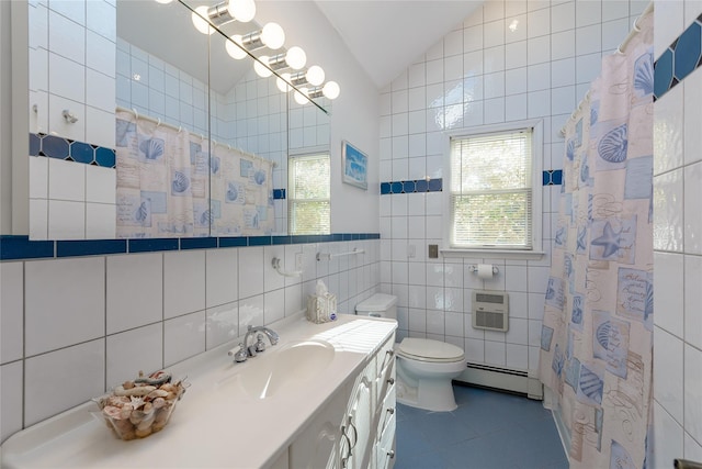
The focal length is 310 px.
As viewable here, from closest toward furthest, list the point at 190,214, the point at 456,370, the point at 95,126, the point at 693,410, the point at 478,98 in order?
the point at 693,410
the point at 95,126
the point at 190,214
the point at 456,370
the point at 478,98

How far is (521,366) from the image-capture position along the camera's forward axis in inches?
93.7

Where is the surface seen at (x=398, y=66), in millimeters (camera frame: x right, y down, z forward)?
(406, -1429, 2635)

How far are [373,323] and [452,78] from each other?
213cm

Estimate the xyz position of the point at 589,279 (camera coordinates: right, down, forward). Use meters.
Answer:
(1.06, 0.20, 1.37)

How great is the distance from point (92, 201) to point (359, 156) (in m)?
1.80

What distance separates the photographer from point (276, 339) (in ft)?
3.94

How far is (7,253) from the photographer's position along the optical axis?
607 millimetres

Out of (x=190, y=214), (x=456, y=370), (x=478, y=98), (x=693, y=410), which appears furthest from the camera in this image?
(x=478, y=98)

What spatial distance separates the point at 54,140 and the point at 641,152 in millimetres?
1792

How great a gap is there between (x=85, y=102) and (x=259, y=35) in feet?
2.60

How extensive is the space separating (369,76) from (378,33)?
0.37 meters

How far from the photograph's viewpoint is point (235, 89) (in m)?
1.25

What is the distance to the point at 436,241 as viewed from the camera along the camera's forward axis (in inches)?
103

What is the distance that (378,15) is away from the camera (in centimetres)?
209

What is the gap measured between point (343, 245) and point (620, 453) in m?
1.59

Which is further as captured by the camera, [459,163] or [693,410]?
[459,163]

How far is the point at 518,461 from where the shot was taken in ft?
5.60

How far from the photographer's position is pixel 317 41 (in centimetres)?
186

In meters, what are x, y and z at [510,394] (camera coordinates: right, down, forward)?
(1.23, 1.23, 2.38)

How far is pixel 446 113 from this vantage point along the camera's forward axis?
257 cm

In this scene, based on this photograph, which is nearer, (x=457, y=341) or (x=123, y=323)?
(x=123, y=323)

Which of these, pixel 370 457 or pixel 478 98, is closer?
pixel 370 457
